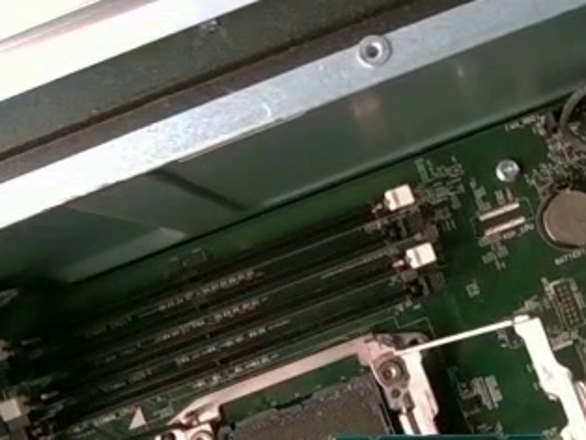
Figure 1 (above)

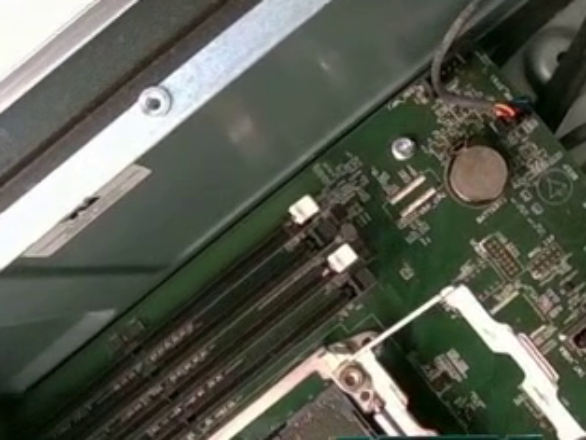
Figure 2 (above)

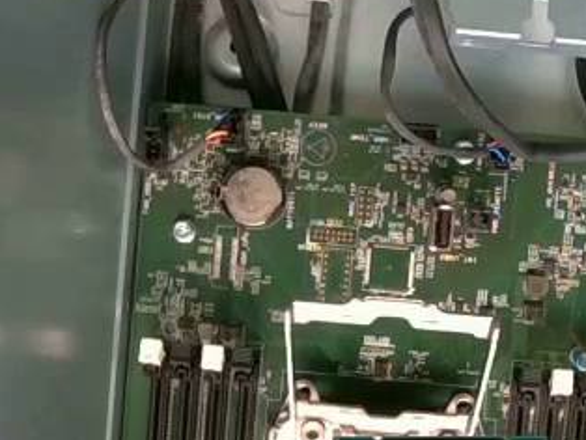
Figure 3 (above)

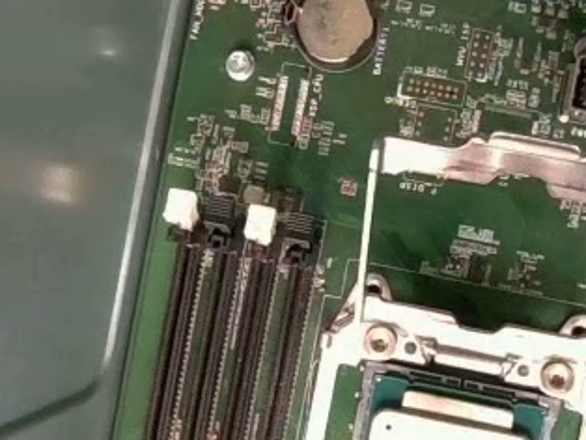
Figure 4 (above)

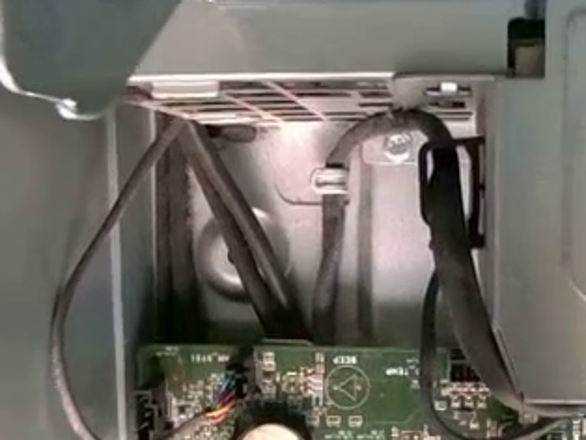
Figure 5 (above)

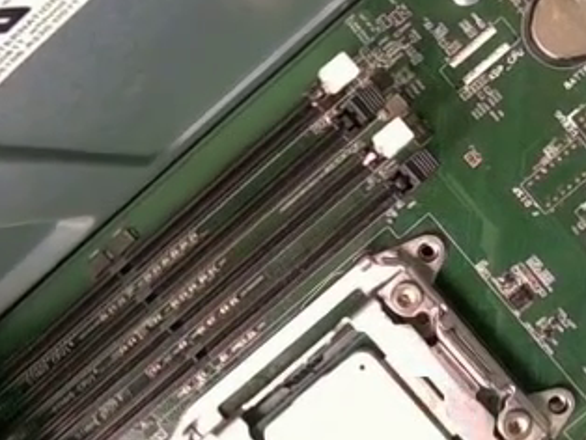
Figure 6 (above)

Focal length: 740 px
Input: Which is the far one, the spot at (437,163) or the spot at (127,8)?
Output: spot at (437,163)
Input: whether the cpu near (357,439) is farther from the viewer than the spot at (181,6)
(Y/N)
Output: Y.
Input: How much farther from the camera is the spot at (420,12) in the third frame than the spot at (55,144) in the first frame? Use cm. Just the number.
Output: 6.2
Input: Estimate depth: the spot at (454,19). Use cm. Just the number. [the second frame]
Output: 23.1
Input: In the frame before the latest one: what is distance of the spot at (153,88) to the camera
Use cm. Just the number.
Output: 13.3
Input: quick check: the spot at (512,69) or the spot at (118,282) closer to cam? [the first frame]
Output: spot at (512,69)
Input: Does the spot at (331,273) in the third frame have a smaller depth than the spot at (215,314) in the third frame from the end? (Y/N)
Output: N.
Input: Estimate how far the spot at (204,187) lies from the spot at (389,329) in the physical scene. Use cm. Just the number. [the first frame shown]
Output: 9.7
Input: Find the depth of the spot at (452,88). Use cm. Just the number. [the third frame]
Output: 19.6
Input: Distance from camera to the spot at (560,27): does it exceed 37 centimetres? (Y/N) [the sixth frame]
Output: N.
